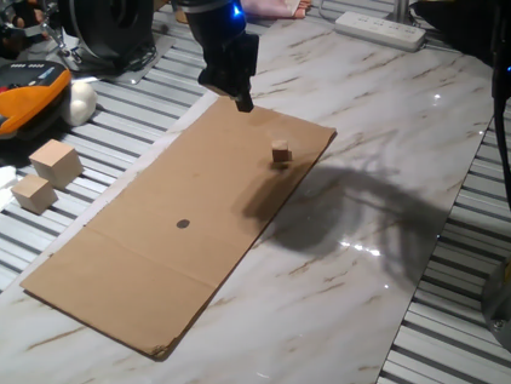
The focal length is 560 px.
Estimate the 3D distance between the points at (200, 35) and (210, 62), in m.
0.037
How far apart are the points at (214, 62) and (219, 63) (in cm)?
0.8
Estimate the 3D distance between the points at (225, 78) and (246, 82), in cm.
3.5
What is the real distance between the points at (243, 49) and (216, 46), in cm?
4.9
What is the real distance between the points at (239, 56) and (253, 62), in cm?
3.7
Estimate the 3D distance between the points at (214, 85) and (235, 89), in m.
0.053
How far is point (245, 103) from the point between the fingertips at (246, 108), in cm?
2.3
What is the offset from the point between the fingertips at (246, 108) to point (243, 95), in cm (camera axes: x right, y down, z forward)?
0.0, -1.4, -3.0
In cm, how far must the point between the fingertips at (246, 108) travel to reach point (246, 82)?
4.4
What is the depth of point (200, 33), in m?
0.727
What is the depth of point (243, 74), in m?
0.806
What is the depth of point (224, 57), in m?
0.759
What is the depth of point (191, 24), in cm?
72.7
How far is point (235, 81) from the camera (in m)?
0.789
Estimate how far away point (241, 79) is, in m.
0.818
